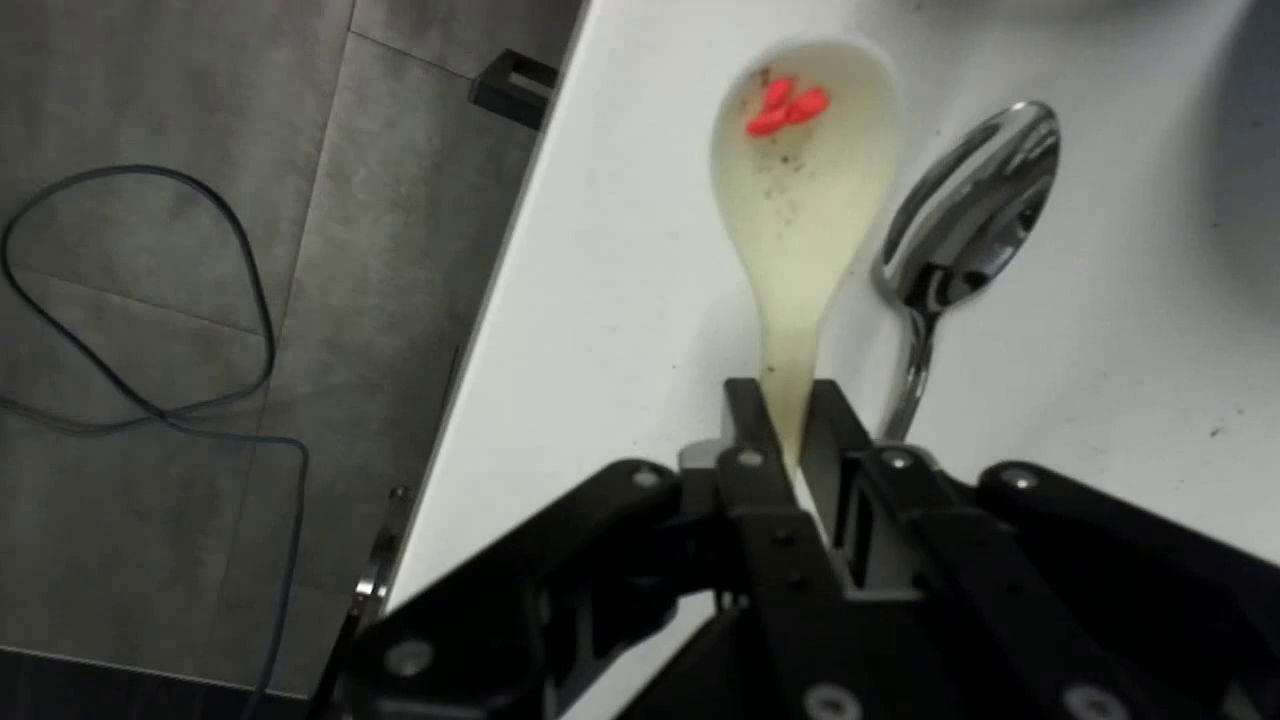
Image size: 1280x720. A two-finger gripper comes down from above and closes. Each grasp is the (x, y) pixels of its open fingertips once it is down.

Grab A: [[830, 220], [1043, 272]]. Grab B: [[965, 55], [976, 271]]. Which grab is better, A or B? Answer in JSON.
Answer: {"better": "A", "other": "slips"}

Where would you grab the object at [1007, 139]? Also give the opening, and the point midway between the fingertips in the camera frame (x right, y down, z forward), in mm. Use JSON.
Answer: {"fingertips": [[885, 153], [1009, 286]], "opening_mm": 60, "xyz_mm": [87, -40, 210]}

